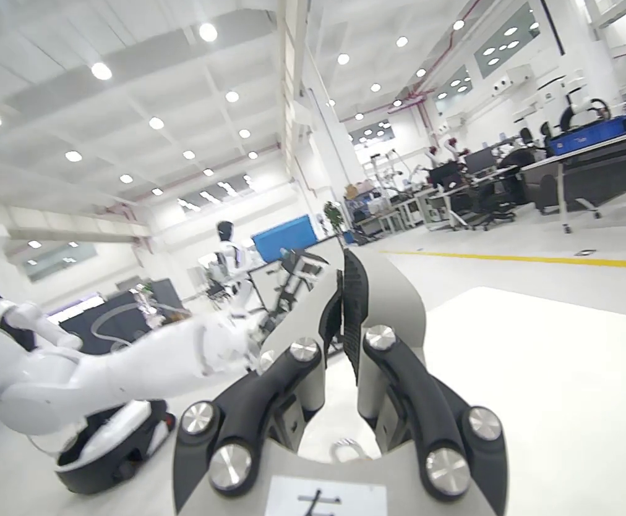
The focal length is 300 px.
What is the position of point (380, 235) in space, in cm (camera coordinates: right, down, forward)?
(146.2, -48.1, 630.6)

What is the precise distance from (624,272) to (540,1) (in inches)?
210.05

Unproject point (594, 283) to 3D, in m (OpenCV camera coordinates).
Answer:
(1.793, 0.157, 1.740)

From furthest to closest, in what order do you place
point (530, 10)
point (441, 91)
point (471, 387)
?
point (441, 91), point (530, 10), point (471, 387)

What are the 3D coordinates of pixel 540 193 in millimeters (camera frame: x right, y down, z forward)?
(2925, -834, 3638)

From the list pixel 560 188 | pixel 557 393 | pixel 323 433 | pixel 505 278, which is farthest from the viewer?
pixel 560 188

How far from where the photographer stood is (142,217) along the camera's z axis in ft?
20.316

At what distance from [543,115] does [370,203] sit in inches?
119.54

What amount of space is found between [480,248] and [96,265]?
6.748 meters

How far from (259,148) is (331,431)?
6580mm

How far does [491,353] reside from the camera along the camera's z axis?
0.422 m

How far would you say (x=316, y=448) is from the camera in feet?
1.353

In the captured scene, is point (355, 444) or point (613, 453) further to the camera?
point (355, 444)

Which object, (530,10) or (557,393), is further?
(530,10)

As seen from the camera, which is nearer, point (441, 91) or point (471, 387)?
point (471, 387)

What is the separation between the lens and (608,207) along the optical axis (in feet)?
9.215

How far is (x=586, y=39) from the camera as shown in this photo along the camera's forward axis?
4141mm

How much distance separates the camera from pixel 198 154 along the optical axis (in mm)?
5657

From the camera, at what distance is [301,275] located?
1.445 feet

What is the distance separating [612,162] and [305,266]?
344.4 centimetres

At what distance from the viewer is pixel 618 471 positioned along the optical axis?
0.201 meters

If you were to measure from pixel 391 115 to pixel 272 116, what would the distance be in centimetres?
270.6

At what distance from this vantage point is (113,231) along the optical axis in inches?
229.31
